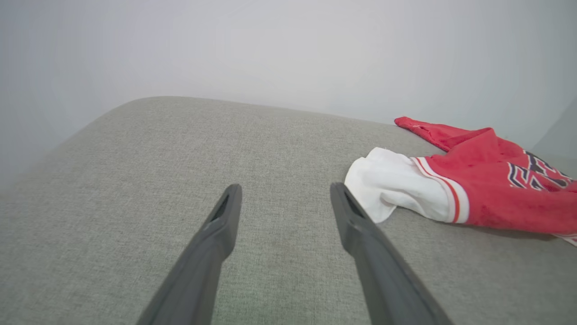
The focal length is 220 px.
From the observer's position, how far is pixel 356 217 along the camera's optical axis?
0.270ft

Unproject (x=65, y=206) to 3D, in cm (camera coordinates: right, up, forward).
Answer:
(-20.7, -4.8, 20.1)

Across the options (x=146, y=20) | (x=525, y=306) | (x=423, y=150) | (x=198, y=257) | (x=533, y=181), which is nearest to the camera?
(x=198, y=257)

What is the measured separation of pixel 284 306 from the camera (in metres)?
0.155

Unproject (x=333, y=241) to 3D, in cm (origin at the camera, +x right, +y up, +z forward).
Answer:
(4.1, -7.5, 19.4)

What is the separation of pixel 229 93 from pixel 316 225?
1.424 ft

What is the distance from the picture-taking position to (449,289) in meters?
0.172

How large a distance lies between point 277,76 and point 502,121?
1.914 ft

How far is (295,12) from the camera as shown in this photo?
0.433 m

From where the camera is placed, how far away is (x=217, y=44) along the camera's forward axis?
0.478 m

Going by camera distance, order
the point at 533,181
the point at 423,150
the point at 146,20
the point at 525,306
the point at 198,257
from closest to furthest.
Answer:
1. the point at 198,257
2. the point at 525,306
3. the point at 533,181
4. the point at 423,150
5. the point at 146,20

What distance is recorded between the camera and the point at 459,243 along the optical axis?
203 mm

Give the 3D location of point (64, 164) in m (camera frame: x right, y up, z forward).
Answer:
(-0.258, -0.011, 0.250)

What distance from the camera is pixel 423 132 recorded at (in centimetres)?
38.0

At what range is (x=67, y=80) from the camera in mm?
548

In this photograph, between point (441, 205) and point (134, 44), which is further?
point (134, 44)

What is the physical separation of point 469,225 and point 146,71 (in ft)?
2.174

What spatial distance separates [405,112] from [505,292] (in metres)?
0.448

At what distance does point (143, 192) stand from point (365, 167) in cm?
23.2

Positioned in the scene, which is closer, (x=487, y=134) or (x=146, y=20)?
(x=487, y=134)

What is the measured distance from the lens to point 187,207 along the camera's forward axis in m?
0.209

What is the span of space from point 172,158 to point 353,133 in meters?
0.260

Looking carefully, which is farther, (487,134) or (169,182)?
(487,134)
